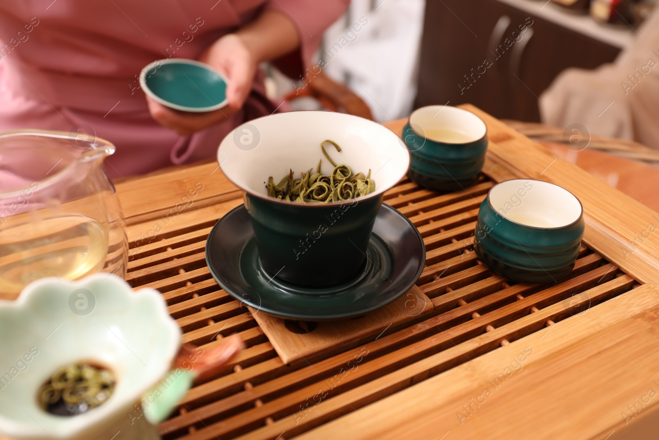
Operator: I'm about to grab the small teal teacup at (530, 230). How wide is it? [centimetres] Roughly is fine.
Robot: About 6 centimetres across.
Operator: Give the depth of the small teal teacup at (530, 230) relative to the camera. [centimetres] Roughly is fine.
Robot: The small teal teacup at (530, 230) sits about 40 centimetres away.
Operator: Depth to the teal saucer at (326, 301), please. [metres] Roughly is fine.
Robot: It's roughly 0.38 metres from the lens.
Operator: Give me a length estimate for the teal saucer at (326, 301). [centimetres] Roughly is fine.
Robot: Roughly 11 centimetres at its longest.
